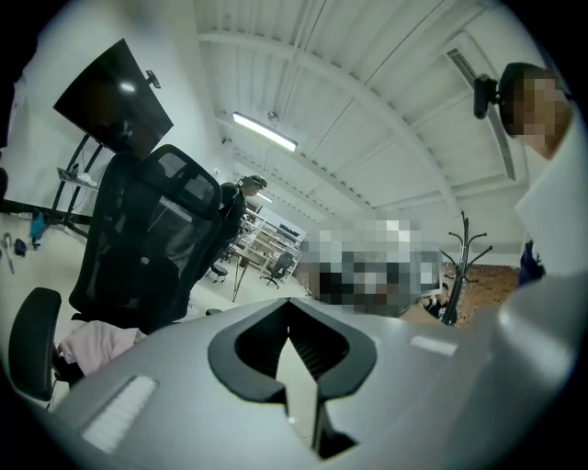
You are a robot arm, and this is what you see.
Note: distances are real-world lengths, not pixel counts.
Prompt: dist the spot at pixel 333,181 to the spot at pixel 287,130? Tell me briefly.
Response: About 1.32m, straight-line.

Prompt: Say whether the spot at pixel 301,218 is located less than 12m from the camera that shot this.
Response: yes

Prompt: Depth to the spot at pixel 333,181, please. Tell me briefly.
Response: Somewhere near 2.70m.

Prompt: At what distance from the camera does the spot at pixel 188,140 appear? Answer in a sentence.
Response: It's about 1.99m away.

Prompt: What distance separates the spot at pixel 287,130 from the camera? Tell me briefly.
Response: 2.12m, roughly.

